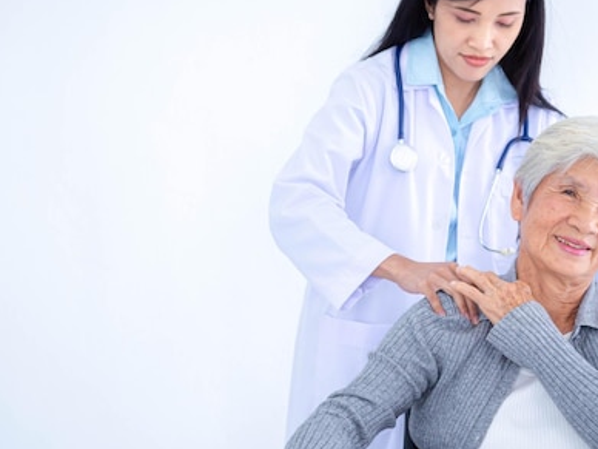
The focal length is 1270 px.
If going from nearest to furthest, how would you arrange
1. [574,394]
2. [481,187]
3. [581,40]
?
[574,394] → [481,187] → [581,40]

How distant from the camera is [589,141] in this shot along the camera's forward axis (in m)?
1.82

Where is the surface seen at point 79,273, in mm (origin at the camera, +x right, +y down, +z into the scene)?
(-538, 121, 3134)

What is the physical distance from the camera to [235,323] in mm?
3072

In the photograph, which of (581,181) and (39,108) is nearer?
(581,181)

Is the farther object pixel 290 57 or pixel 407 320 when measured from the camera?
pixel 290 57

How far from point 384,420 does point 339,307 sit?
0.33 m

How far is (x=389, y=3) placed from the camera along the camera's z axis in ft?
9.69

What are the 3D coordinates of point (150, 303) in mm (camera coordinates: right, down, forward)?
(-363, 192, 3115)

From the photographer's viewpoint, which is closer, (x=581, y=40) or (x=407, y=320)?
(x=407, y=320)

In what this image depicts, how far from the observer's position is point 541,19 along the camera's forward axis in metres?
2.20

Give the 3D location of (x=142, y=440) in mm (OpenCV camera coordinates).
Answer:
(-386, 533, 3150)

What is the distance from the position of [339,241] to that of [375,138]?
242 millimetres

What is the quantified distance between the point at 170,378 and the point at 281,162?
596mm

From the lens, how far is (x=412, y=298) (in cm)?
220

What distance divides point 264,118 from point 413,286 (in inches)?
47.5

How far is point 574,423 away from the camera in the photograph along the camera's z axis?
5.61 feet

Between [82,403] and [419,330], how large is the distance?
1.52m

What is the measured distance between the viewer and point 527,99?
221cm

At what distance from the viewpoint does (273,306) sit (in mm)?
3056

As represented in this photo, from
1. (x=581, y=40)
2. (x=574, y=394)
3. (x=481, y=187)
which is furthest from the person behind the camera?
(x=581, y=40)

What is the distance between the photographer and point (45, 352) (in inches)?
124

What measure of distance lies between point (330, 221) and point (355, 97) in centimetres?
25
